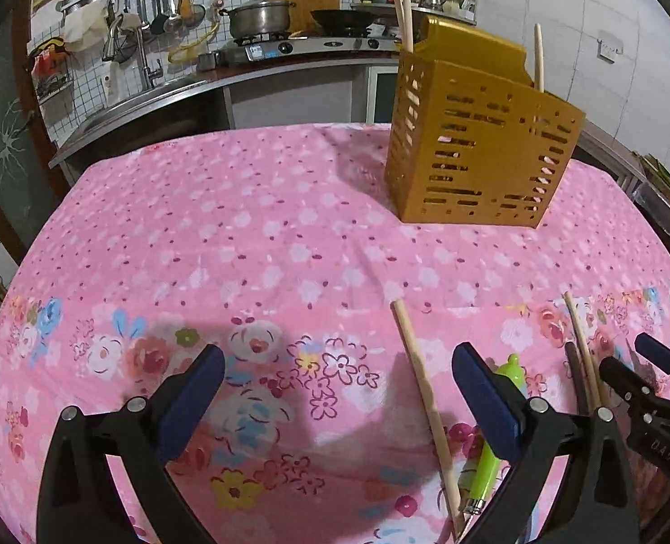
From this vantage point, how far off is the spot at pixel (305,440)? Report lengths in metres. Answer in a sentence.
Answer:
The spot at pixel (305,440) has a depth from the camera of 0.117 metres.
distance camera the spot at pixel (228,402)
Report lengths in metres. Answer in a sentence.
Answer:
The spot at pixel (228,402) appears at a camera distance of 0.126 metres.
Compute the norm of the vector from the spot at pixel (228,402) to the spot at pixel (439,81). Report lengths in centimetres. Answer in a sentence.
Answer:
From the spot at pixel (228,402) to the spot at pixel (439,81) it is 21.8 centimetres.
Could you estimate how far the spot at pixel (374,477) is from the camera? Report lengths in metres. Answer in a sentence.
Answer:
Looking through the camera, the spot at pixel (374,477) is about 0.105 metres away.
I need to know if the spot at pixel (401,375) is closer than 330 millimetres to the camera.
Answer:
Yes.
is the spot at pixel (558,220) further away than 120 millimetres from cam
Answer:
Yes.
